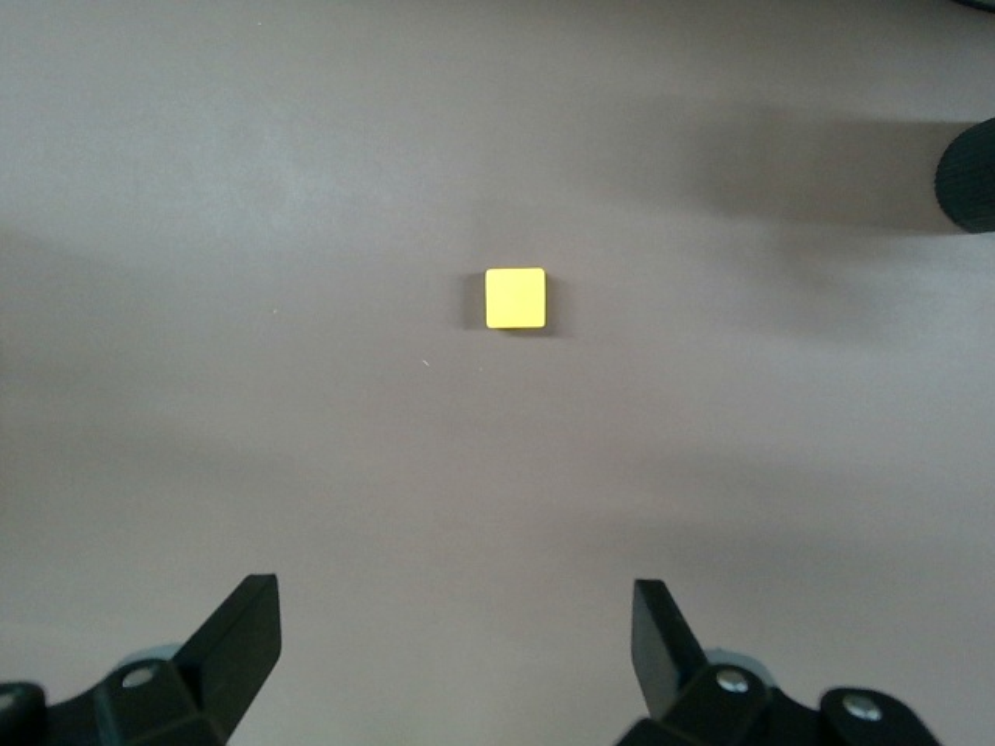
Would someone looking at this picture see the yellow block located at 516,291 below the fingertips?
No.
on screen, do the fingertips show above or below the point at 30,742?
Above.
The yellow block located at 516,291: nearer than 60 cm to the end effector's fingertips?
Yes.
